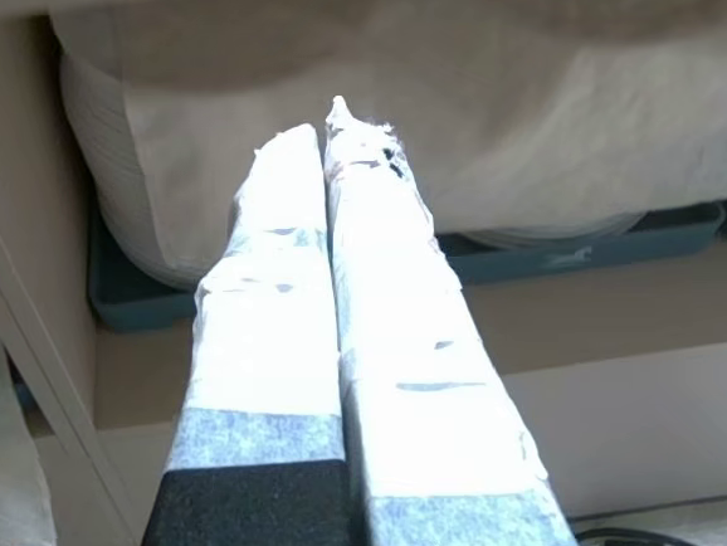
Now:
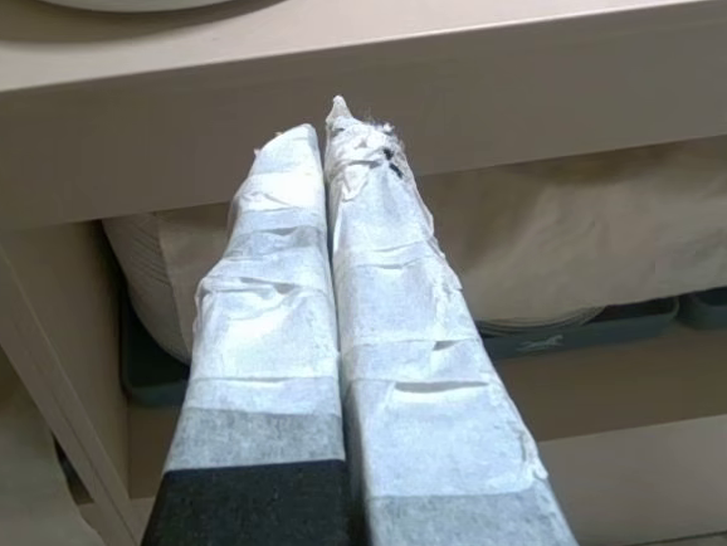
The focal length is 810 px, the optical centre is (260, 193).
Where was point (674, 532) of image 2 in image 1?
[706, 491]
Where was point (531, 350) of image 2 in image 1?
[555, 267]
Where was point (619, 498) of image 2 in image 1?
[652, 445]
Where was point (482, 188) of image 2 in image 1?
[507, 51]
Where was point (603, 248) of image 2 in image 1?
[644, 131]
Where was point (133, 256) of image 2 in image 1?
[99, 142]
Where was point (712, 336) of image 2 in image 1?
out of view
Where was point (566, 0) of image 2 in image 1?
out of view
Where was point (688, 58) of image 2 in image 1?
out of view
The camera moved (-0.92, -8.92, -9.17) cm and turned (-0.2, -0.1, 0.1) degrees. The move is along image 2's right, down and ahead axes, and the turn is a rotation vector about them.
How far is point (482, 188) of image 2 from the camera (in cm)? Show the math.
In image 1: (507, 51)
Lens distortion: small
Corrected for the turn = (507, 51) rotated by (0.2, 0.1, -0.1) degrees = (508, 48)
Disparity in y = 48 - 188 = -140 px
Pixels from centre = 48 - 193 = -145 px
Depth = (focal length · move down - pixels from centre · move ahead) / disparity = (810 · (-8.92) - (-145) · (-9.17)) / (-140) = (-7225.2 - 1329.65) / (-140) = -8554.85 / (-140) = 61.1 cm
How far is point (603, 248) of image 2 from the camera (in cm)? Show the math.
In image 1: (644, 131)
Lens distortion: small
Corrected for the turn = (644, 131) rotated by (0.2, 0.1, -0.1) degrees = (646, 127)
Disparity in y = 127 - 248 = -121 px
Pixels from centre = 127 - 193 = -66 px
Depth = (focal length · move down - pixels from centre · move ahead) / disparity = (810 · (-8.92) - (-66) · (-9.17)) / (-121) = (-7225.2 - 605.22) / (-121) = -7830.42 / (-121) = 64.7 cm
